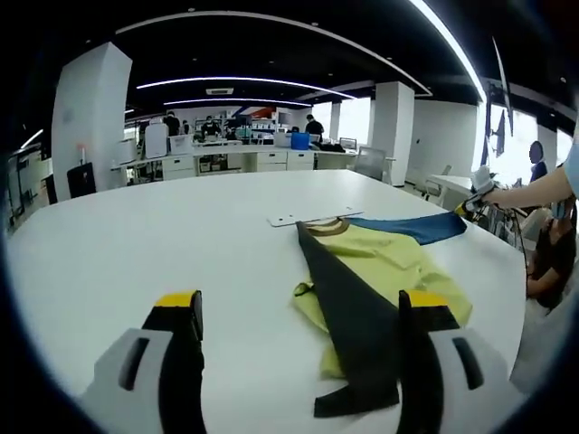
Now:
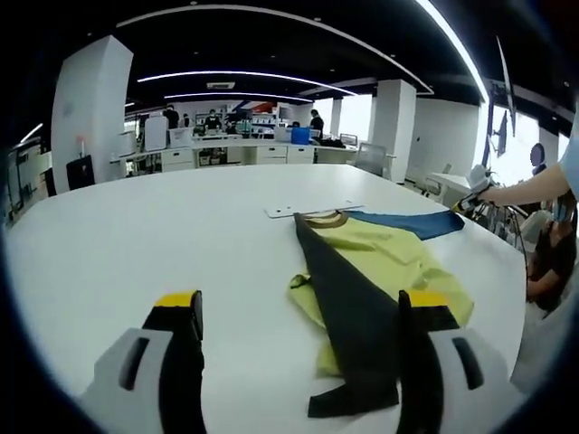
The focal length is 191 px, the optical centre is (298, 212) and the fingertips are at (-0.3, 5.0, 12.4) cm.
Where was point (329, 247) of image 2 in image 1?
[331, 254]
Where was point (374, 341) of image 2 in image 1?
[375, 344]
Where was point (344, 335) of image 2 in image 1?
[346, 340]
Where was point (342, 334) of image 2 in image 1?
[345, 339]
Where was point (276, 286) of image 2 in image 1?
[279, 293]
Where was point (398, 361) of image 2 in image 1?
[399, 363]
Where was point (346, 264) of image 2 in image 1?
[347, 271]
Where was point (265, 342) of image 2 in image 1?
[271, 347]
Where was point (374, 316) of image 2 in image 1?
[374, 322]
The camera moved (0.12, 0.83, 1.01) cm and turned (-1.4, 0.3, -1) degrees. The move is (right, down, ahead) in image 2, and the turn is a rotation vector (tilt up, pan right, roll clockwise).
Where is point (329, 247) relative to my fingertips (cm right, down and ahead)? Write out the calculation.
Match in image 1: (331, 254)
Lens distortion: small
Corrected for the turn = (331, 254) rotated by (1.4, -0.3, 1) degrees = (329, 250)
Disparity in y = 250 - 247 = 3 px, too small to triangulate
Depth by eye: about 30.0 cm
Right of the camera: about 5.1 cm
Down from the camera: about 5.5 cm
Offset = (right, down, depth) - fingertips = (5.1, 5.5, 30.0) - (-0.3, 5.0, 12.4) = (5.4, 0.5, 17.6) cm
Between the fingers? no
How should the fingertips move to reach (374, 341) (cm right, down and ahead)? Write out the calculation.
Match in image 1: (375, 344)
Lens distortion: too large to triangulate
Depth by eye: about 14.8 cm
Right of the camera: about 7.7 cm
Down from the camera: about 12.9 cm
Offset = (right, down, depth) - fingertips = (7.7, 12.9, 14.8) - (-0.3, 5.0, 12.4) = (8.0, 7.9, 2.4) cm
Between the fingers? no
